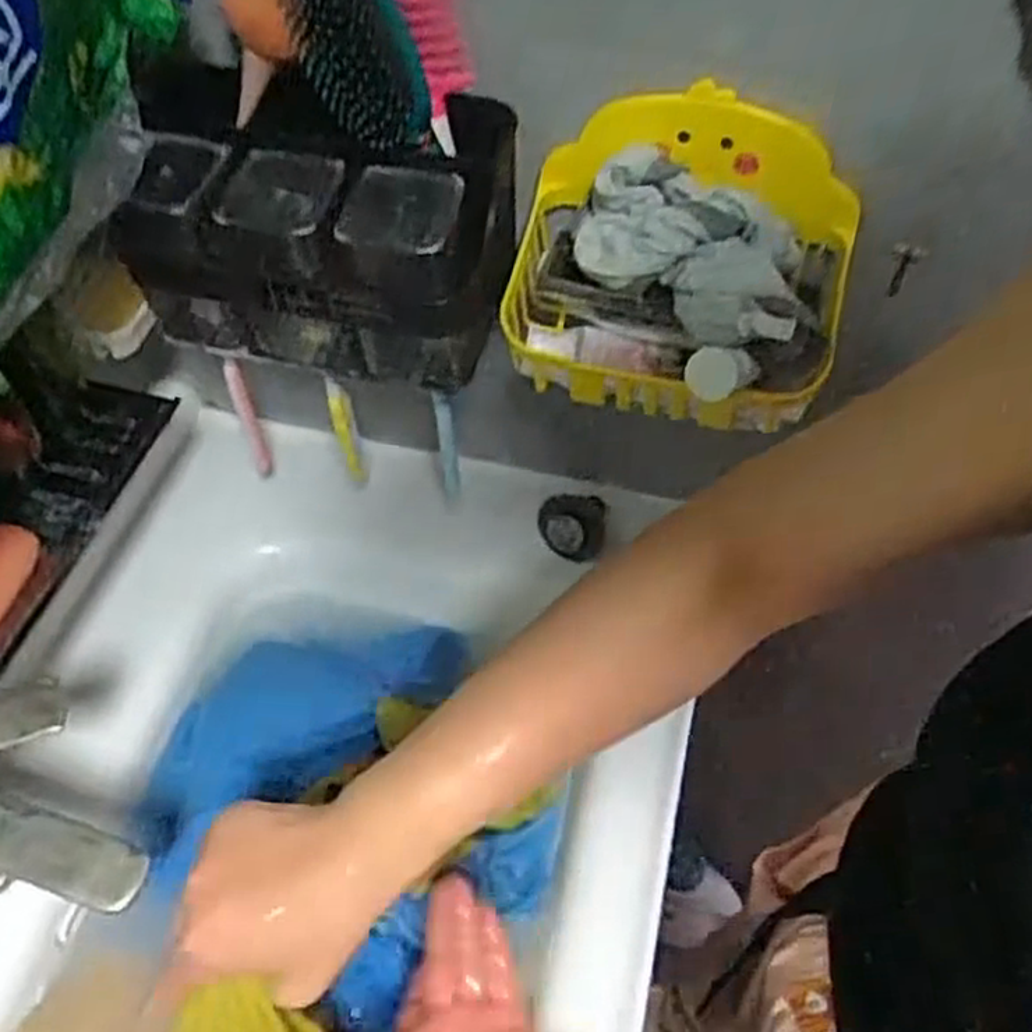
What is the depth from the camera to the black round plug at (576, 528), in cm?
77.7
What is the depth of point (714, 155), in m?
0.51
